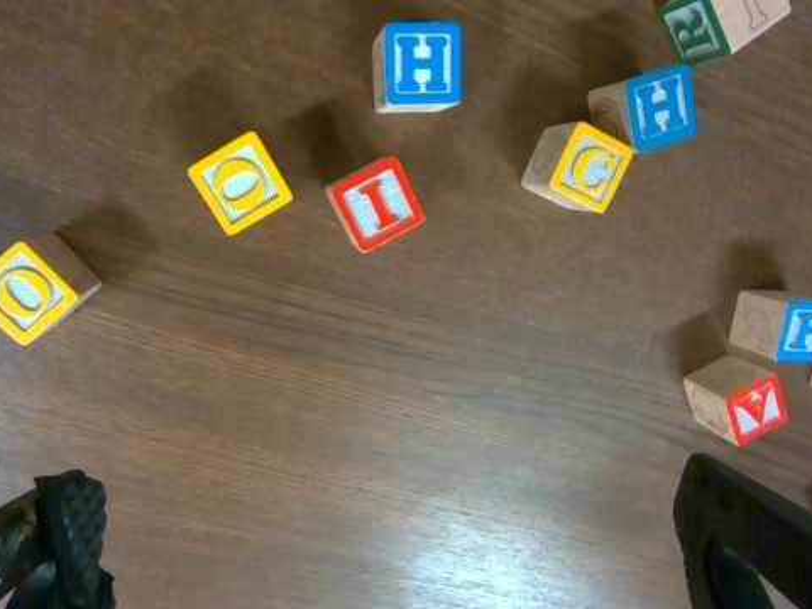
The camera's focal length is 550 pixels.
Would a coin placed midway between the blue-lettered cube at (640, 107) and the adjacent red-lettered cube at (374, 200) be on the left of the adjacent red-lettered cube at (374, 200) in the photo? Format: JSON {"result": "no"}
To push the wooden cube at (39, 281) off the nearer of the photo's left and right edges, which side of it do I poke, right or left? Format: JSON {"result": "right"}
Suppose two grippers wait at opposite side edges of the image. Which one, left or right, has the longer reach to the blue-lettered cube at (640, 107)? Format: JSON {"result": "left"}
If your gaze crosses the photo side to side and lands on the adjacent red-lettered cube at (374, 200) later than the wooden cube at (39, 281), which edge is it heading toward, left or right? Format: JSON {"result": "right"}
